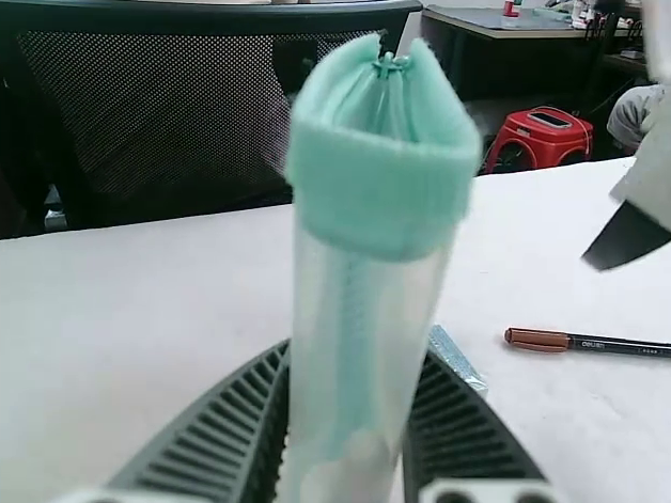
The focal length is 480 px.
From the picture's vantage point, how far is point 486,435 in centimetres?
9.3

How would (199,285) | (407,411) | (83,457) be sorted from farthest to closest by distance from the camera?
(199,285), (83,457), (407,411)

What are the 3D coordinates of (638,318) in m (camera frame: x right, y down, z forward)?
(0.208, 0.046, 0.333)

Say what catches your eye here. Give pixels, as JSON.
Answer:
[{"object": "pouch", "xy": [368, 252]}, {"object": "red stool", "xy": [539, 130]}]

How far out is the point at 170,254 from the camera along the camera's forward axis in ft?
1.34

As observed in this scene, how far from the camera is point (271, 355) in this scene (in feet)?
0.42

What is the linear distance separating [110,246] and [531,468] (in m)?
0.41

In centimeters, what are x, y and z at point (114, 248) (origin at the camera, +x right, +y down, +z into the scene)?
(-19.0, -0.3, 41.7)

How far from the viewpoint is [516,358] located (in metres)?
0.31

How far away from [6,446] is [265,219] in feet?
0.85

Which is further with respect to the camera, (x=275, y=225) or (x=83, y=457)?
(x=275, y=225)

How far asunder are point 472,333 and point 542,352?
0.04 m

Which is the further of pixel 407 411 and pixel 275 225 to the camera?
pixel 275 225

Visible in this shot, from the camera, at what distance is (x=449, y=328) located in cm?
33.1

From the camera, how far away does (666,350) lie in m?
0.30

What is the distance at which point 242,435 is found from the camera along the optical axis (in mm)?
96

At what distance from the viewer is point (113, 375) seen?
302 mm

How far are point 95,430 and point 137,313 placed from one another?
97 mm
